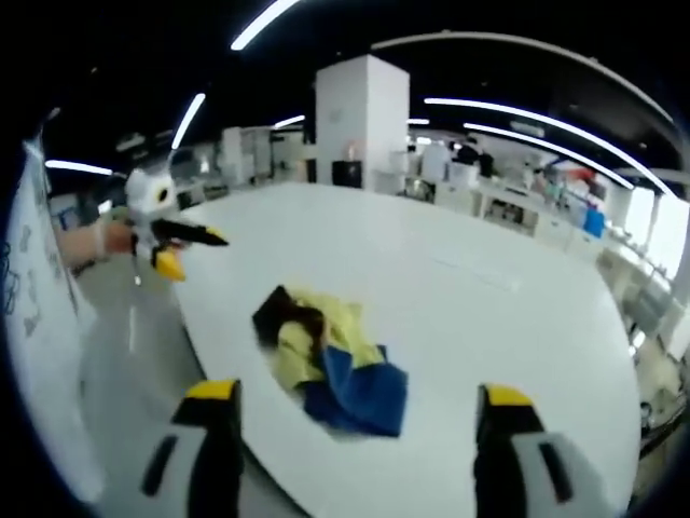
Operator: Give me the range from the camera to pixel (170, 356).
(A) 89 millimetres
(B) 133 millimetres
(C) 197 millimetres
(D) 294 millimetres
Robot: (D)
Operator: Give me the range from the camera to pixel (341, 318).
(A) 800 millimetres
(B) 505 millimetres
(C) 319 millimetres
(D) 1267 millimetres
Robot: (C)
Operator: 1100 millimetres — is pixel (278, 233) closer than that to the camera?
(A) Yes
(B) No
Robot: (A)
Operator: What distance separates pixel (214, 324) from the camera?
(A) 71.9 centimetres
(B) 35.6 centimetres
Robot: (B)
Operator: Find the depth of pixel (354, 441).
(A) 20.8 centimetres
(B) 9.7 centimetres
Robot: (A)
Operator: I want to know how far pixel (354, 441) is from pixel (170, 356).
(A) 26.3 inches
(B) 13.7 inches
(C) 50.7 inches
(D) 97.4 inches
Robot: (B)
